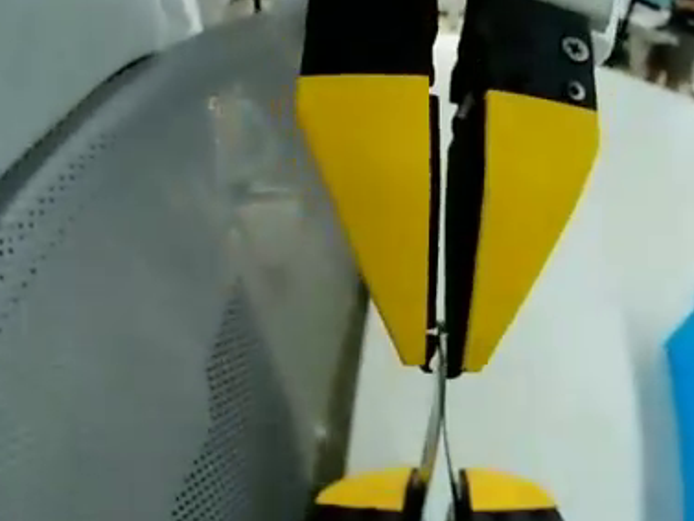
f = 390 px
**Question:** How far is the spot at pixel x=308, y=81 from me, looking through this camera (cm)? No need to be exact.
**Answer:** Approx. 6 cm

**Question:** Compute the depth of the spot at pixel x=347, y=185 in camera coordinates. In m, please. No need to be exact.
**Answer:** Approx. 0.06 m

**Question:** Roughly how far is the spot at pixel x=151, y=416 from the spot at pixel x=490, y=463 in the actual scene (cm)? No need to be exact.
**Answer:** Approx. 16 cm

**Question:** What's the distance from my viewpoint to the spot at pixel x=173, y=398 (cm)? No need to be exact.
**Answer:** Approx. 17 cm

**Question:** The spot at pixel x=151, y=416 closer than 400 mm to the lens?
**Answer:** Yes

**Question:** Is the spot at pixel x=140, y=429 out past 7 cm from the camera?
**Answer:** Yes

